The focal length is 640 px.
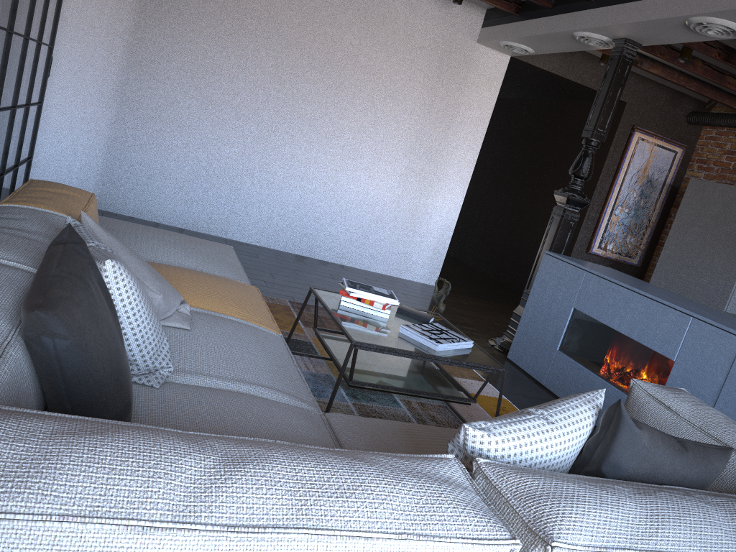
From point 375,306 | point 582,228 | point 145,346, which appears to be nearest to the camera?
point 145,346

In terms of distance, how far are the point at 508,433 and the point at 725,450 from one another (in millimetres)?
705

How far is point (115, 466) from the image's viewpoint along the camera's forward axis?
84 cm

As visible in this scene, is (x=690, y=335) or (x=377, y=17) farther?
(x=377, y=17)

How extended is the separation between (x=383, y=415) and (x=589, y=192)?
5.04m

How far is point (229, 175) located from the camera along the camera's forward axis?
5770mm

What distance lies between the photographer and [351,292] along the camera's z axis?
9.96 feet

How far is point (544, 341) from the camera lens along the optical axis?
4.30m

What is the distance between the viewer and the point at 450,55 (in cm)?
609

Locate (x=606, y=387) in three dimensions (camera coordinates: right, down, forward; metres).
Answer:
(1.39, 0.62, 3.70)

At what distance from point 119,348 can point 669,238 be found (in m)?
6.20

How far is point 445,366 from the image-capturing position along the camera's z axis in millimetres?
4009

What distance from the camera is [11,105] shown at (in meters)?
3.41

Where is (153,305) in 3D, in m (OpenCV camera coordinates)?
(-0.65, 0.08, 1.93)

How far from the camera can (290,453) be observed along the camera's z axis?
3.32 ft

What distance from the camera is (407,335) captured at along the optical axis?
9.47ft

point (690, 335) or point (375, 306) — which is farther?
point (690, 335)

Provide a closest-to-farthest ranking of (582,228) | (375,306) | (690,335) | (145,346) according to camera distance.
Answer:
(145,346) < (375,306) < (690,335) < (582,228)

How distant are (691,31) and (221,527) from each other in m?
4.25

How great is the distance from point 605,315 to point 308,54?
3.50 metres

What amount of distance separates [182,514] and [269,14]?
17.6 feet

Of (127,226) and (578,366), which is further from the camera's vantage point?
(578,366)

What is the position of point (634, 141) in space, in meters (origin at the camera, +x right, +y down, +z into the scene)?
(2.90, -1.50, 6.93)
